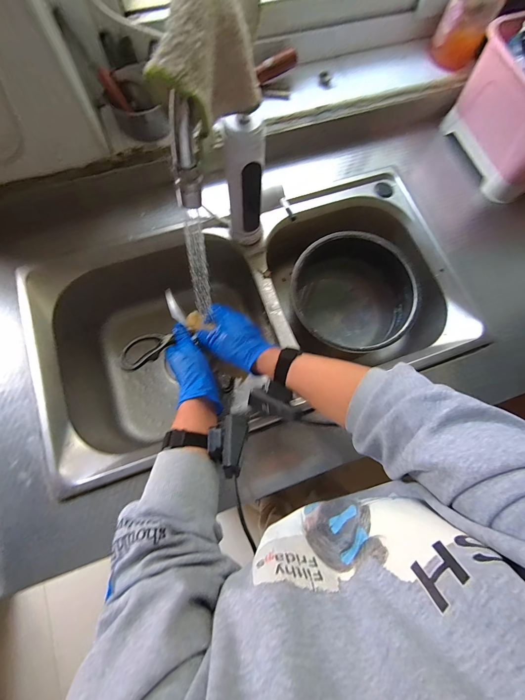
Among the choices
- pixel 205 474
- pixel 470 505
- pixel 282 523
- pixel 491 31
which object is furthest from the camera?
pixel 491 31

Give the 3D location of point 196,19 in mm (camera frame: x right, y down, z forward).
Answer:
(-42, -210, 187)

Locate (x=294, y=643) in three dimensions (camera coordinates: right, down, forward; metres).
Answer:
(0.018, 0.170, 0.171)

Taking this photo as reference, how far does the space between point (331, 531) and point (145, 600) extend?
0.523 ft

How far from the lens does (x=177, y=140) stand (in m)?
0.227

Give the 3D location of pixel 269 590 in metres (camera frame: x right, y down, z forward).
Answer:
(0.005, 0.166, 0.204)

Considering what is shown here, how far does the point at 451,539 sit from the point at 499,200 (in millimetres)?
654

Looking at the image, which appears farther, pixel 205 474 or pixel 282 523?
pixel 205 474

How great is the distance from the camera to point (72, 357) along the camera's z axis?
58.8cm

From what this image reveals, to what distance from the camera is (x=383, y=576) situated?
8.23 inches

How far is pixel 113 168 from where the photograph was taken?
0.516 metres

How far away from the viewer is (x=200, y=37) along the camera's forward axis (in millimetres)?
191

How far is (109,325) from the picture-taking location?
2.146 ft

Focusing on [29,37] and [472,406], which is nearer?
[472,406]

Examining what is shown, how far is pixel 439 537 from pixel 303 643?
108mm

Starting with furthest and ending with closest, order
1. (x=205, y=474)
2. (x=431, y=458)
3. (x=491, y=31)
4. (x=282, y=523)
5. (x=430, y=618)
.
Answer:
(x=491, y=31) → (x=205, y=474) → (x=282, y=523) → (x=431, y=458) → (x=430, y=618)

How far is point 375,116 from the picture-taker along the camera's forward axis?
0.756 meters

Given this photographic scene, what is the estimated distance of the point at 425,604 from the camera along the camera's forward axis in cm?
17.8

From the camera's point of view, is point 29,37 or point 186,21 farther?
point 29,37

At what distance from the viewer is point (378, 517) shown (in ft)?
0.809

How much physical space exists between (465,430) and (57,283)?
63.7cm

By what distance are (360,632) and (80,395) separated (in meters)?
0.582

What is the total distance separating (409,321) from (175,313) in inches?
16.09
